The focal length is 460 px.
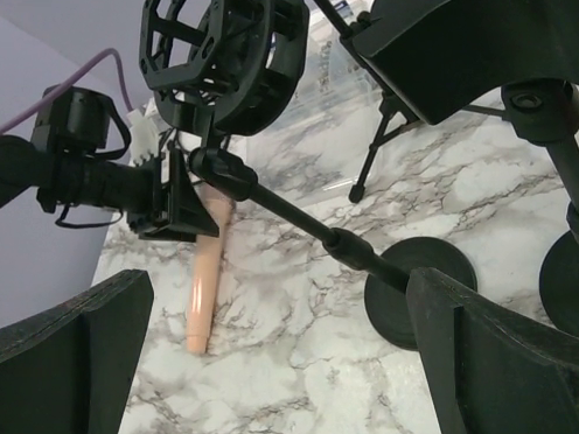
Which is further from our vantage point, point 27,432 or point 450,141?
point 450,141

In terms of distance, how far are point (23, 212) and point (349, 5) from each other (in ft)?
2.190

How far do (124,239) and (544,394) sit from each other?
0.851 meters

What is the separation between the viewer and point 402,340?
1.370 feet

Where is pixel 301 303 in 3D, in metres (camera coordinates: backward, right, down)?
(-0.525, 0.014, 0.100)

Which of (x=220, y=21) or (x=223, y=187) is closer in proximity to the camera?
(x=220, y=21)

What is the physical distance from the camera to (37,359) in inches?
3.37

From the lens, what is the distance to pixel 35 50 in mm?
904

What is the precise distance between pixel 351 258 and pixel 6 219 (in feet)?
2.358

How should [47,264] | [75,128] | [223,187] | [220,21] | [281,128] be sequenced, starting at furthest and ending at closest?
[47,264]
[281,128]
[75,128]
[223,187]
[220,21]

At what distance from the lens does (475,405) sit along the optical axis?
0.096 meters

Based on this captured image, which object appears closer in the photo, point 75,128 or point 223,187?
point 223,187

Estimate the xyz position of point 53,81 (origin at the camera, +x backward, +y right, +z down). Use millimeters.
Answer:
(-919, -473, -272)

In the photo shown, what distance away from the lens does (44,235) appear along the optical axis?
0.856m

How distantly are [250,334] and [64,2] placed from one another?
0.685 meters

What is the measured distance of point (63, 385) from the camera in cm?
9.5

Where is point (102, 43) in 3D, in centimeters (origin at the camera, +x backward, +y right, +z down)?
(-90.1, -36.7, -34.0)

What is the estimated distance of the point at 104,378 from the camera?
0.114m

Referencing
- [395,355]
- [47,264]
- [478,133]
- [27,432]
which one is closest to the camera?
[27,432]

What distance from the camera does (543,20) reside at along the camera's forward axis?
0.112 m

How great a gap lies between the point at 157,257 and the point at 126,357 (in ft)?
2.141

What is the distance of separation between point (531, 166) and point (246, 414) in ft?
1.293

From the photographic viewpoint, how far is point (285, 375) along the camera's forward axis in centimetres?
50.0
